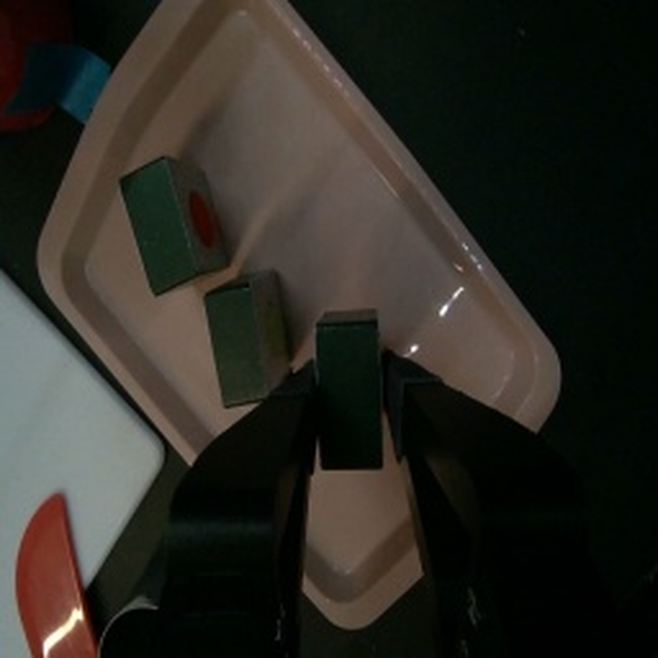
Question: Work out which of the dark green sushi block at <348, 363> and pixel <29, 548> is closer to the camera.
Answer: dark green sushi block at <348, 363>

Question: Work out which of the flat pink tray at <358, 209> and pixel <263, 443> is closer to the camera.
Answer: pixel <263, 443>

Question: Work out which of pixel <168, 625> and pixel <366, 628> is closer to the camera.
Answer: pixel <168, 625>

